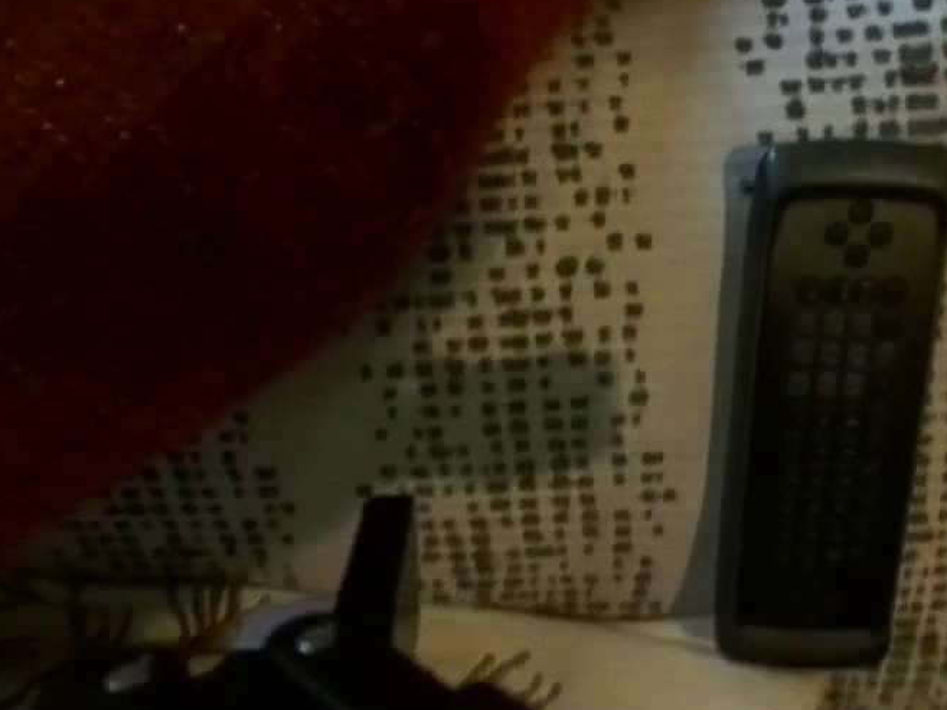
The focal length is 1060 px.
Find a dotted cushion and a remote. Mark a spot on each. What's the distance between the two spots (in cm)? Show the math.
Dotted cushion: at (510, 396), depth ≈ 31.8 cm
Remote: at (851, 198), depth ≈ 28.4 cm
Difference in the image plane ≈ 10.6 cm
Depth difference = 31.8 - 28.4 = 3.4 cm
Straight-line distance = sqrt(difference in the image plane^2 + depth difference^2) = sqrt(10.6^2 + 3.4^2) = 11.1 cm
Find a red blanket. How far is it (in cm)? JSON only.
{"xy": [30, 130], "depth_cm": 23.2}
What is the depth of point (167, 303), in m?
0.253
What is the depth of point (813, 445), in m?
0.307
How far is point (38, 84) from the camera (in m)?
0.232
